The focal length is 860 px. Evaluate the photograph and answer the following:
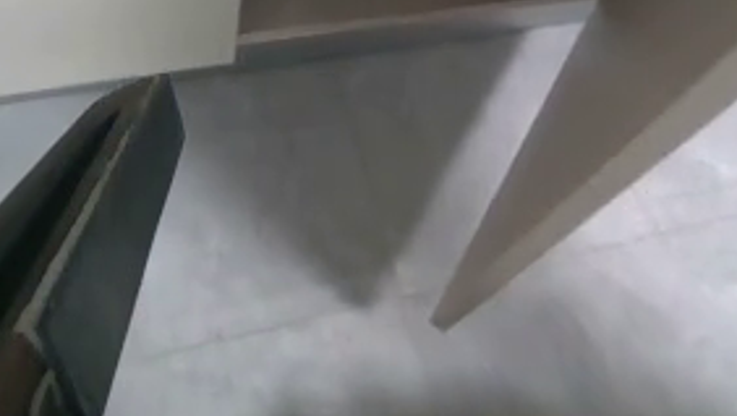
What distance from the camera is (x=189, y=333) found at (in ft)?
2.502

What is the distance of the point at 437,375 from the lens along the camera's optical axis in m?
0.793

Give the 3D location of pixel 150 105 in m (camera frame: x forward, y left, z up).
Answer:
(0.119, 0.030, 0.014)

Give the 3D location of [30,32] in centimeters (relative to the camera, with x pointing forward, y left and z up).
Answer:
(60.1, 23.4, 12.3)

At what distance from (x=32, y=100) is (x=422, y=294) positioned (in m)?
0.396

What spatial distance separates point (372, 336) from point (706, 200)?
0.401 metres

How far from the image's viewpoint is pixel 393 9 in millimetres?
753

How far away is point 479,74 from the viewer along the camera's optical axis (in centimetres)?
88.8

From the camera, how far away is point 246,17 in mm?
714

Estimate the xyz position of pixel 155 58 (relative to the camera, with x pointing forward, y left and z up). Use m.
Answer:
(0.691, 0.170, 0.121)

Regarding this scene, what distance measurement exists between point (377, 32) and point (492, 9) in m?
0.113

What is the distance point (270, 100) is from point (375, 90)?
0.106 metres

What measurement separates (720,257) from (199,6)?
0.596m

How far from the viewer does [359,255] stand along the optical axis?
0.813m

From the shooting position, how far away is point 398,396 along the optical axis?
0.781 m

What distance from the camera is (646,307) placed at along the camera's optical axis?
0.855 m

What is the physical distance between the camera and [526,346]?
81.8cm
